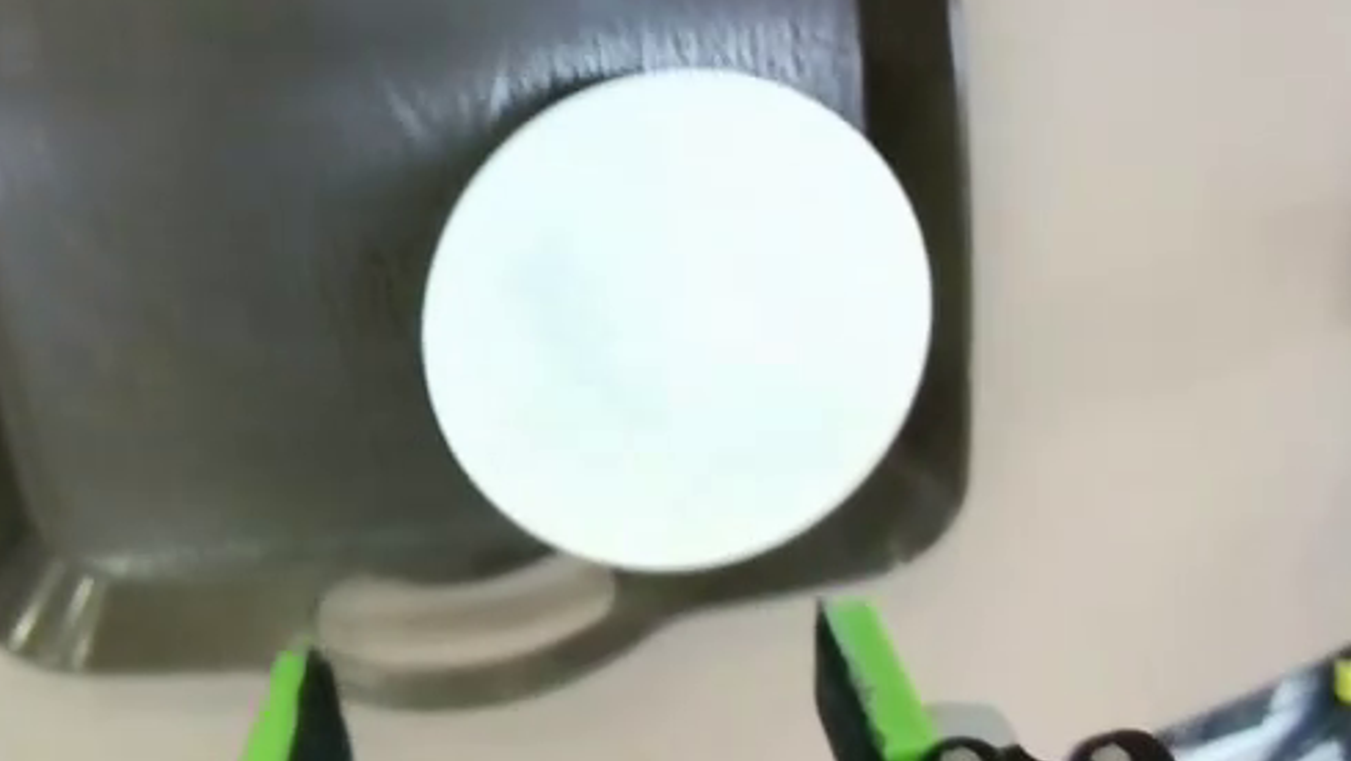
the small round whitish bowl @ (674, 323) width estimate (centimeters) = 11.3
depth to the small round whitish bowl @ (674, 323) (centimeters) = 21.3
